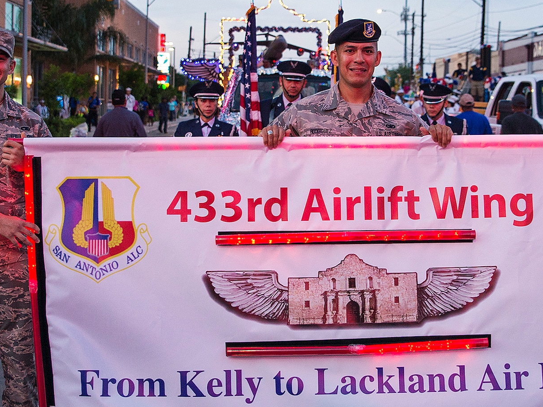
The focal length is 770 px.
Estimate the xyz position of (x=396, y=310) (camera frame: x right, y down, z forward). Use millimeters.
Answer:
(591, 505, 3622)

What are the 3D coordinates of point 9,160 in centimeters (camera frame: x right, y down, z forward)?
(-127, -21, 385)

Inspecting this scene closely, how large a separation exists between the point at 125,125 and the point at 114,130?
0.50ft

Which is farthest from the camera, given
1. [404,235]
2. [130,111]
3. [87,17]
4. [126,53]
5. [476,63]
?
[126,53]

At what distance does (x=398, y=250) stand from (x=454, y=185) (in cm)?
43

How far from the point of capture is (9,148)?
385 cm

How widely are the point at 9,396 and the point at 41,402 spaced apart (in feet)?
1.00

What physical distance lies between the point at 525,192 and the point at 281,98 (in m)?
7.23

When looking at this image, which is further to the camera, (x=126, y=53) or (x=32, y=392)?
(x=126, y=53)

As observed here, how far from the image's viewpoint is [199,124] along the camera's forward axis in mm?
7876

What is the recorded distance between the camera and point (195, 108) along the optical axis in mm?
9193

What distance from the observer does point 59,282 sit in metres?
3.78

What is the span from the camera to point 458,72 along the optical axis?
29909 millimetres

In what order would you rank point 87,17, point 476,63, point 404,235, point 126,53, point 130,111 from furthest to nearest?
point 126,53 > point 87,17 > point 476,63 > point 130,111 > point 404,235

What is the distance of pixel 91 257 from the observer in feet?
12.4

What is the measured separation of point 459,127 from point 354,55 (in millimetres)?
3963

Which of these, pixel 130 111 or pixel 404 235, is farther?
pixel 130 111

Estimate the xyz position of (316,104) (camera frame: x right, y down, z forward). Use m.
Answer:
(0.25, -0.55, 4.35)

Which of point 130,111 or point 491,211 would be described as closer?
point 491,211

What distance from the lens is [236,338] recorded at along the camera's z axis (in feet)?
12.0

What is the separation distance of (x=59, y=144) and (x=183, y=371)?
1.24m

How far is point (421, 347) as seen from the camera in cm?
360

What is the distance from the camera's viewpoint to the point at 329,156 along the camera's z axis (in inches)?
147
